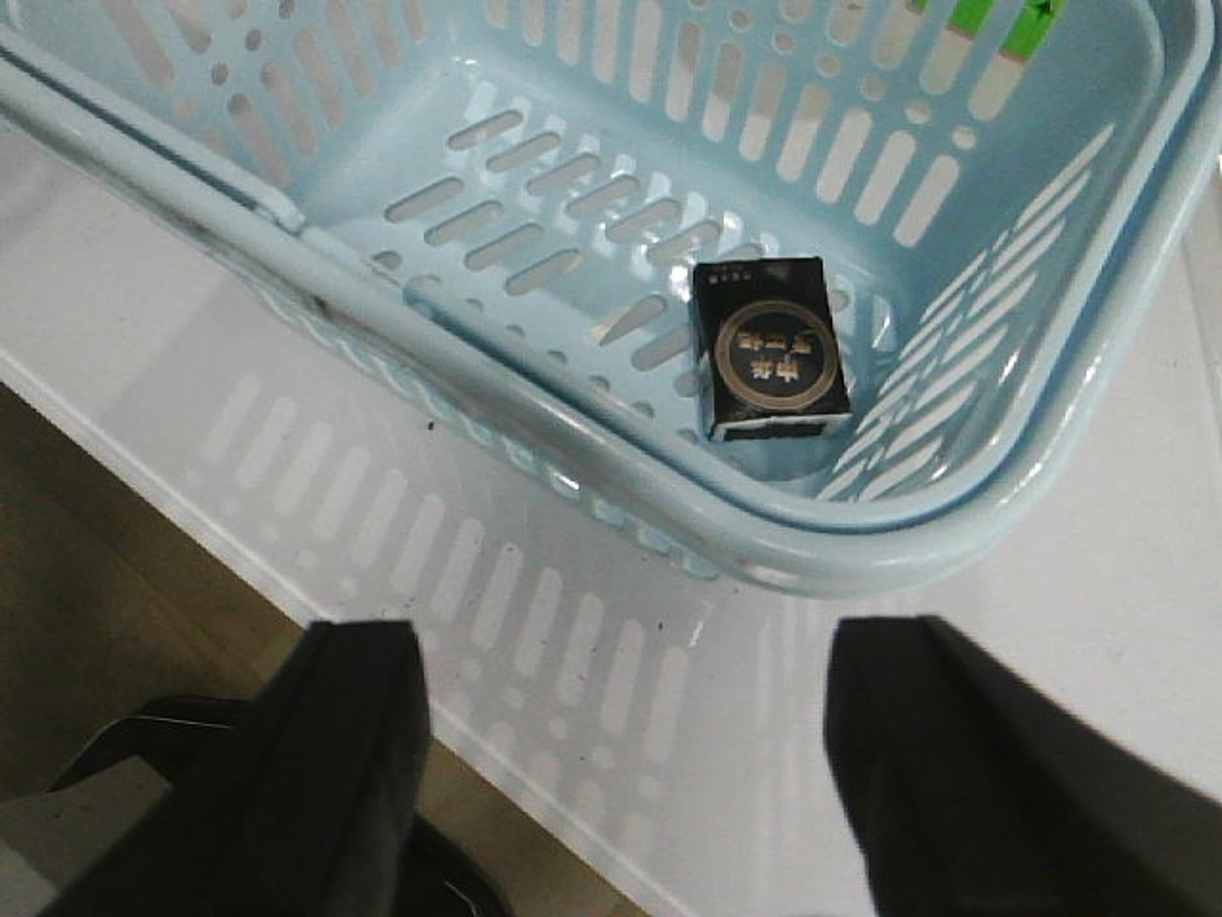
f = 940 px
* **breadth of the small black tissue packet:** 5.6 cm
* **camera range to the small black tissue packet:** 38.3 cm
